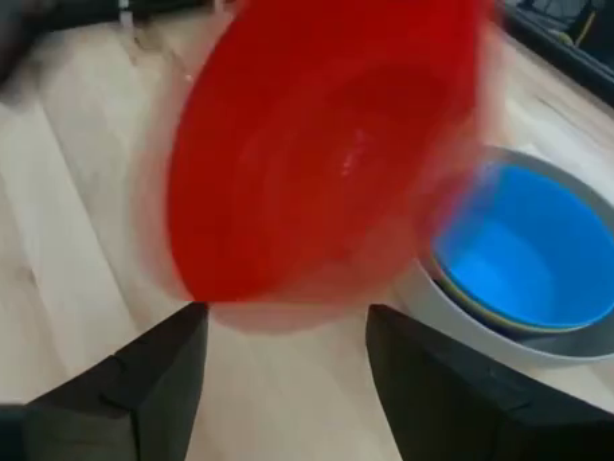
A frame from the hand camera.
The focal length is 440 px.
The left/right gap between the gripper fingers and the grey outer bowl at pixel (587,338) measures 177 millimetres to the right.
For the fingertips to be even with the grey outer bowl at pixel (587,338), the arm must advance 115 millimetres.
Seen from the wrist camera, the grey outer bowl at pixel (587,338) sits off the gripper axis vertically, at 80 millimetres down.
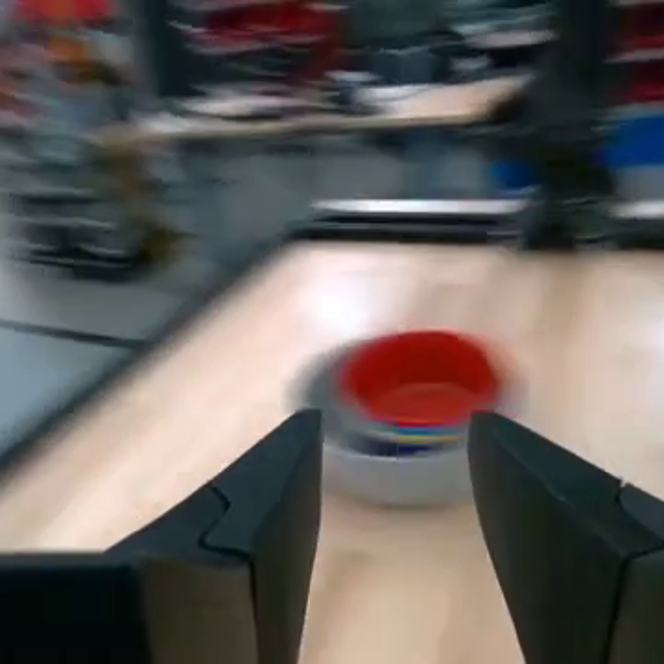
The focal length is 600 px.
The left/right gap between the gripper fingers and the red bowl at pixel (417,377) measures 46 millimetres to the right.
For the fingertips to be even with the red bowl at pixel (417,377), the arm must advance 334 millimetres.
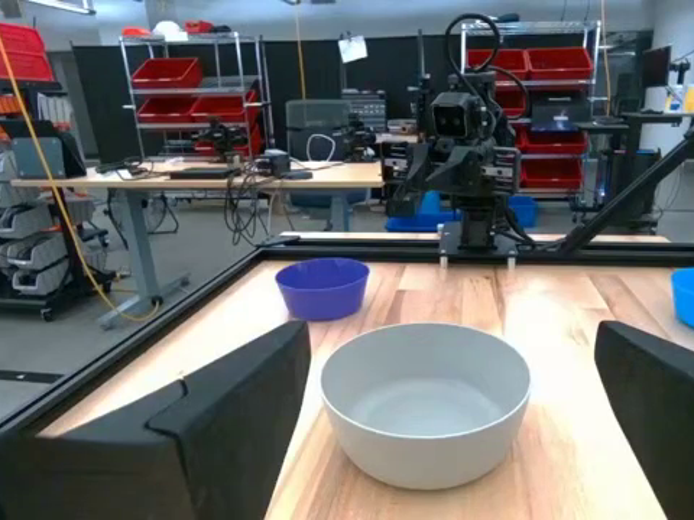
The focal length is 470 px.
For the fingertips to be even with the grey bowl at pixel (425,397), the arm must advance 247 millimetres.
